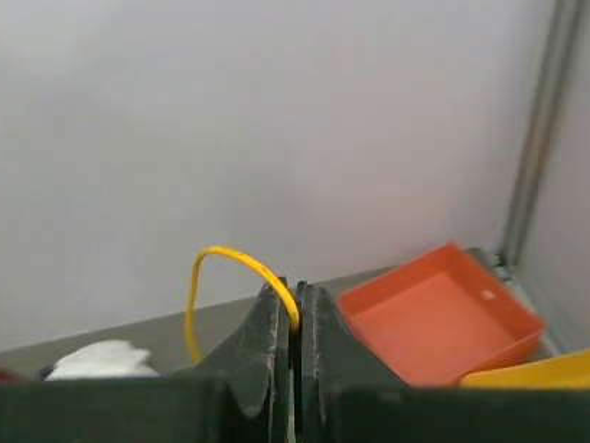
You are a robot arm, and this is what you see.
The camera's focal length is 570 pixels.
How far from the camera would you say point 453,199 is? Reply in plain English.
Estimated at 80.4 cm.
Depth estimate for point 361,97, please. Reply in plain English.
66.5 cm or so.
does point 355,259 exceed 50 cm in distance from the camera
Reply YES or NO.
YES
